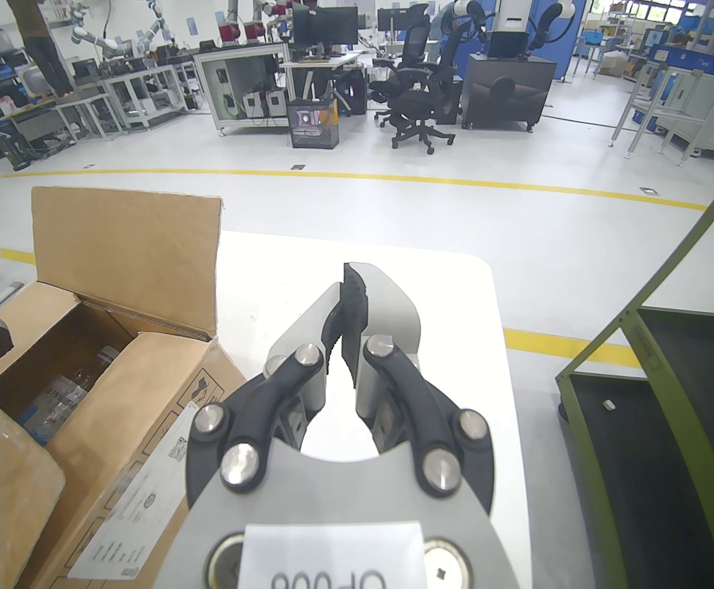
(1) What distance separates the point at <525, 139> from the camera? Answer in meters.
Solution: The depth is 2.710 m.
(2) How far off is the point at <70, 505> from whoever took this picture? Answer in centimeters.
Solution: Maybe 16.2 cm.
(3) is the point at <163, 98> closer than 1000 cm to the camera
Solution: yep
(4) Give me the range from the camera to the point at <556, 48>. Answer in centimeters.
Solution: Approximately 398.0 cm.
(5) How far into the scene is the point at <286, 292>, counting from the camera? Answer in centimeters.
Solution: 49.8 cm from the camera.
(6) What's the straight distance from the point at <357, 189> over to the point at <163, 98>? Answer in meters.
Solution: 4.302 m
